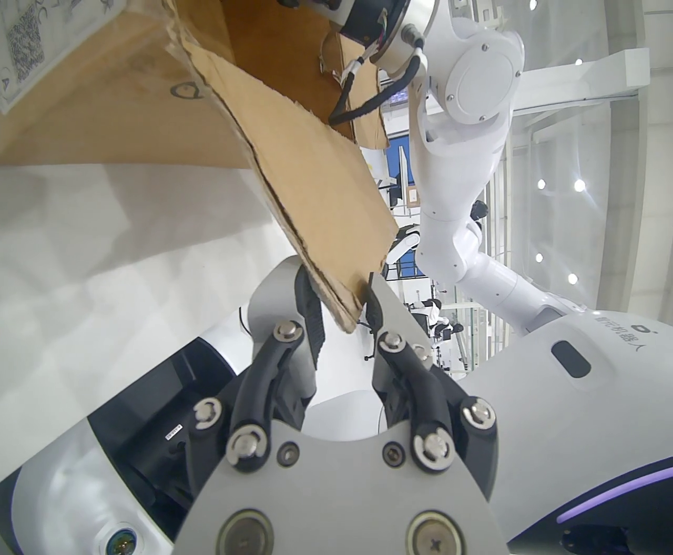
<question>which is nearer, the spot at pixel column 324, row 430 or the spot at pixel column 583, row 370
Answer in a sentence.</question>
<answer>Pretty sure it's the spot at pixel column 583, row 370.</answer>
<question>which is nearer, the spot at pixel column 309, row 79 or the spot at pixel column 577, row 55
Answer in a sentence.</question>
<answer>Pretty sure it's the spot at pixel column 309, row 79.</answer>
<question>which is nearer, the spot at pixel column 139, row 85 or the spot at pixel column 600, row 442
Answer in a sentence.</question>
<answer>Pretty sure it's the spot at pixel column 139, row 85.</answer>
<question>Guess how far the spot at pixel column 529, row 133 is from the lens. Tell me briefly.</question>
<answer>Roughly 532.0 cm.</answer>
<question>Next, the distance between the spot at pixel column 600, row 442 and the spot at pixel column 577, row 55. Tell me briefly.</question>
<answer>Somewhere around 653.1 cm.</answer>
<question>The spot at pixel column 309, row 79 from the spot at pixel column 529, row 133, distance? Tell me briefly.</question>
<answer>About 715.4 cm, straight-line.</answer>
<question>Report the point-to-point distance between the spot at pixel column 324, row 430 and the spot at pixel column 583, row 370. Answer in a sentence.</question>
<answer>It's about 34.3 cm.</answer>
